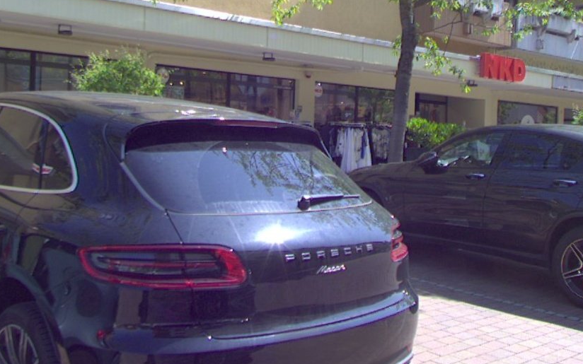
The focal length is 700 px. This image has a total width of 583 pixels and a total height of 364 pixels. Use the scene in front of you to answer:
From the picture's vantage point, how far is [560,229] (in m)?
6.72

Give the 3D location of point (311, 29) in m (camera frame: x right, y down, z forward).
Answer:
(0.49, -3.60, 17.03)

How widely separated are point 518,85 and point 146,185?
20.3m

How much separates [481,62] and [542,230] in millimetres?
12096

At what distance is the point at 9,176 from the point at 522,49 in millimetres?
21968

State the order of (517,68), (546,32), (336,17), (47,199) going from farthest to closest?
1. (546,32)
2. (517,68)
3. (336,17)
4. (47,199)

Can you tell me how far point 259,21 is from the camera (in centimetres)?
1331

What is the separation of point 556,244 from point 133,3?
7.85m

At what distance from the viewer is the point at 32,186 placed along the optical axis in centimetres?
316

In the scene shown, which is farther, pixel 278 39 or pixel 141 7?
pixel 278 39

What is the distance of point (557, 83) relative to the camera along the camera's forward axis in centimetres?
2073

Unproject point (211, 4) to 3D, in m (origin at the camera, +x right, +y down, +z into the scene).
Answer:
(-1.74, -3.73, 15.07)

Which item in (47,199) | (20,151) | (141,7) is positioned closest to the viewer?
(47,199)

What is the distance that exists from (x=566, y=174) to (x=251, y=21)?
25.4 ft

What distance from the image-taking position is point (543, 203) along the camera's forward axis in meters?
6.69

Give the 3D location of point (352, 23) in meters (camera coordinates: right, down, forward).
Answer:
(1.56, -3.94, 17.95)

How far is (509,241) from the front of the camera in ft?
23.3

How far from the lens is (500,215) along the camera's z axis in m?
7.14

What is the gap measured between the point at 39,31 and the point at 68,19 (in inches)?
82.9

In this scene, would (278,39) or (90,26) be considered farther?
(278,39)

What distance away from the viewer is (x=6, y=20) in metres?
11.5

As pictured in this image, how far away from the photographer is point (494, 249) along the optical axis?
7268mm

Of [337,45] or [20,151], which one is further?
[337,45]
